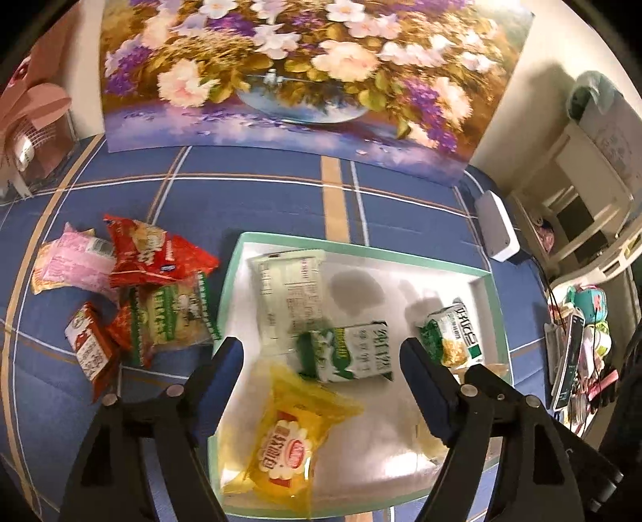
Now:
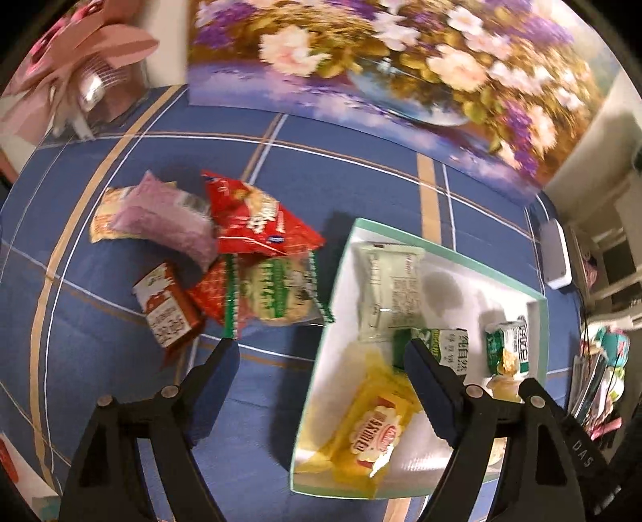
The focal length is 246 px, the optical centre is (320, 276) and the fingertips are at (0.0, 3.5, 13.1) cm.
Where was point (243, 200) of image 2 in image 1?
[132, 237]
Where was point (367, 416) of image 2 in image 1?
[270, 432]
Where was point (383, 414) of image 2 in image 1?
[286, 428]
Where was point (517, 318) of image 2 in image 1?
[453, 302]
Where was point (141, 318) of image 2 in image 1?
[76, 357]
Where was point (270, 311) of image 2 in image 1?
[162, 336]
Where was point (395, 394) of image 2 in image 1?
[297, 406]
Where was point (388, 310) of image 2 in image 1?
[285, 319]
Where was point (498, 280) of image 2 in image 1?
[424, 265]
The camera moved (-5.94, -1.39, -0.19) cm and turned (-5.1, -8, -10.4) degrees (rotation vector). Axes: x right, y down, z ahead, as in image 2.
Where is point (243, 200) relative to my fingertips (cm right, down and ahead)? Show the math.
Match in image 1: (132, 237)
Lens distortion: too large to triangulate
Estimated depth ~ 16.2 cm
Right of the camera ~ -5.4 cm
Down from the camera ~ -5.3 cm
From the fingertips = (right, down, depth) - fingertips = (-5.4, -5.3, 16.2) - (0.0, 3.5, 13.1) = (-5.4, -8.8, 3.1) cm
Would closing now pinch that exact spot? no
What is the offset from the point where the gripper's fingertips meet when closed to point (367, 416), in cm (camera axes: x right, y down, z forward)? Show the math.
Match in image 1: (270, 432)
Lens distortion: too large to triangulate
Estimated depth ~ 14.0 cm
Right of the camera ~ 3.1 cm
Down from the camera ~ 9.2 cm
From the fingertips = (right, down, depth) - fingertips = (3.1, 9.2, 14.0) - (0.0, 3.5, 13.1) = (3.1, 5.7, 0.9) cm
Would closing now pinch that exact spot? no
